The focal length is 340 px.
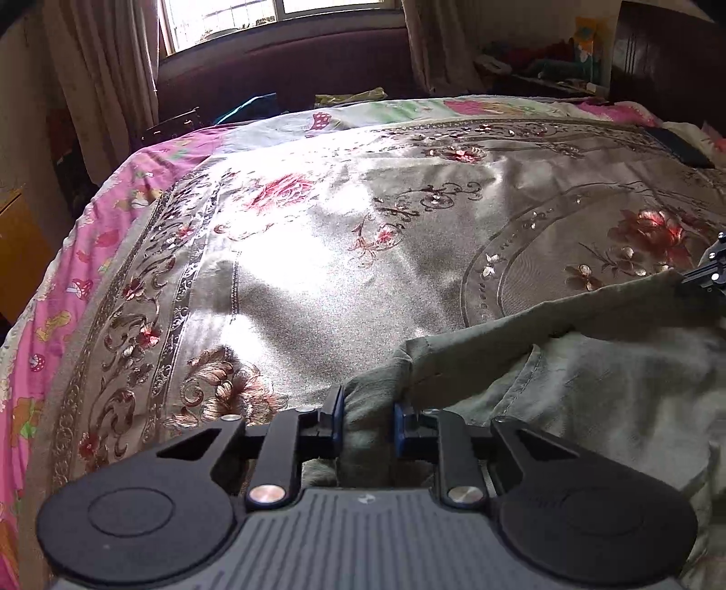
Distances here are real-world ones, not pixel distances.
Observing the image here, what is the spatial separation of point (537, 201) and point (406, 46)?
5.520ft

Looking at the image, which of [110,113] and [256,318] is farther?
[110,113]

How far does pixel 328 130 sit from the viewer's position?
1.989 feet

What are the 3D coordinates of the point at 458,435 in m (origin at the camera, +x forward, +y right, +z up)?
(0.084, 0.026, -0.033)

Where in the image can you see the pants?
[590,385]

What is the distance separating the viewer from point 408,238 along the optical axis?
0.924ft

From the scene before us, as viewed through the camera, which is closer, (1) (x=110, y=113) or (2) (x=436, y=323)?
(2) (x=436, y=323)

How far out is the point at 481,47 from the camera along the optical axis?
1397mm

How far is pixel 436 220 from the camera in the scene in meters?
0.303

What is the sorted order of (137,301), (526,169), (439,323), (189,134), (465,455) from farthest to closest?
(189,134), (526,169), (137,301), (439,323), (465,455)

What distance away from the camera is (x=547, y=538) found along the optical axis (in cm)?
4.4

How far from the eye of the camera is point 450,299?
22.6cm

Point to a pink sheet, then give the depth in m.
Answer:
[90,255], 0.383 m

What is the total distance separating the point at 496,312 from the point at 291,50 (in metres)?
1.795

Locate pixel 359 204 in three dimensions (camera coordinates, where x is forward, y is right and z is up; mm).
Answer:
(332, -4, 111)

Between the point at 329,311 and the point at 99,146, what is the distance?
1858 mm

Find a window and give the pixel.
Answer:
(281, 14)

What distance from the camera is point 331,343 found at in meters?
0.209

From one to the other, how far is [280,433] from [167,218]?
42.7 cm

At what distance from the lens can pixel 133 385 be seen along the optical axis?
0.195 metres

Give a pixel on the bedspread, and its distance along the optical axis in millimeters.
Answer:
(340, 249), 279 millimeters
